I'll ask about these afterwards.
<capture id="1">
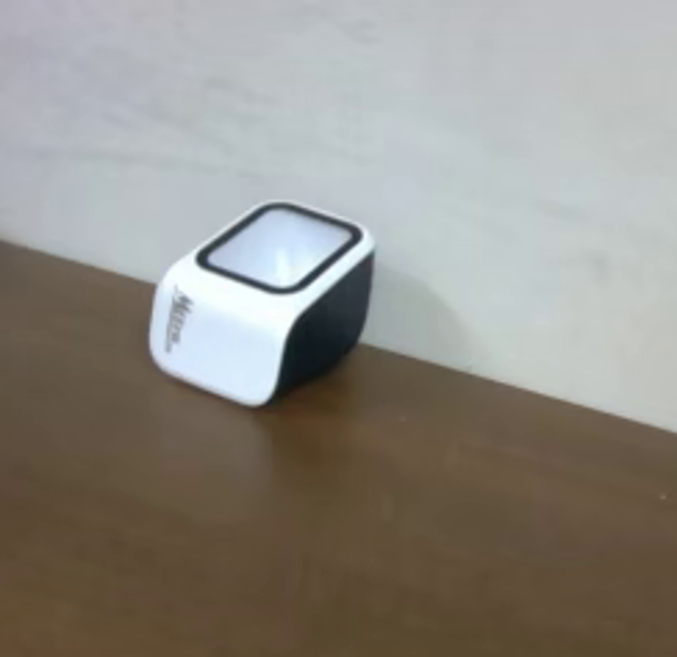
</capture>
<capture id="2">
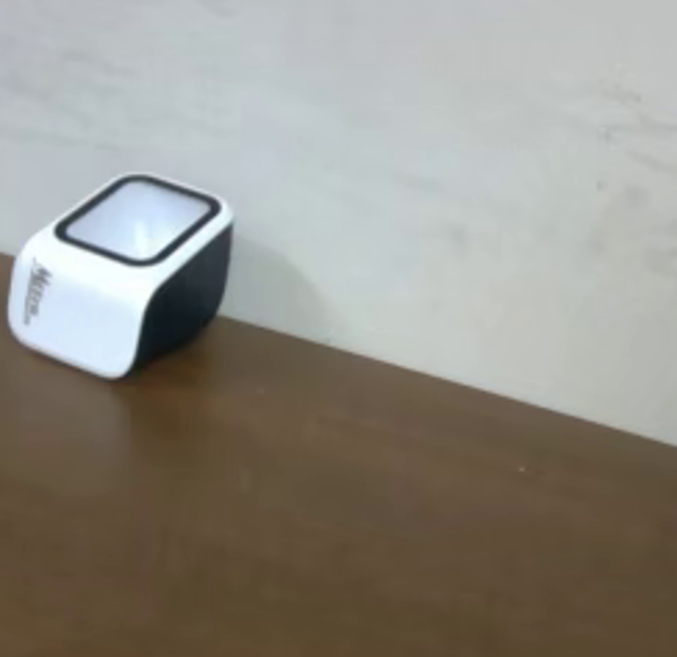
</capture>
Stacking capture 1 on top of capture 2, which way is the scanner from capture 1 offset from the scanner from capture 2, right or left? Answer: right
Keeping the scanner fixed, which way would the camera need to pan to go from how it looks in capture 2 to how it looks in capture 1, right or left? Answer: left
